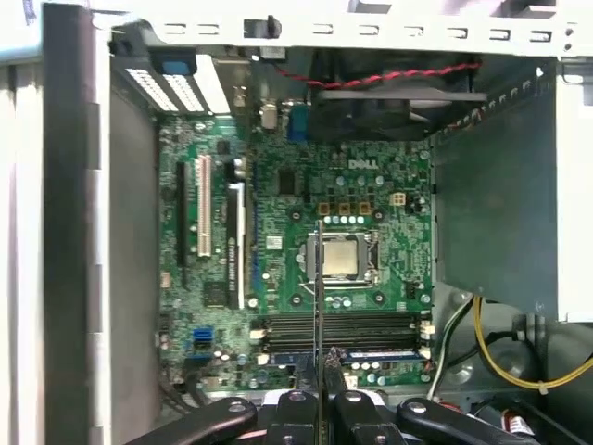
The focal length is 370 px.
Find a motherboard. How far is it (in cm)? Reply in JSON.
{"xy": [247, 192], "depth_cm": 25.8}
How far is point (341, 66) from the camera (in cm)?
18.9
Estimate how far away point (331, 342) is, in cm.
32.6
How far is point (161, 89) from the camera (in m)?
0.260
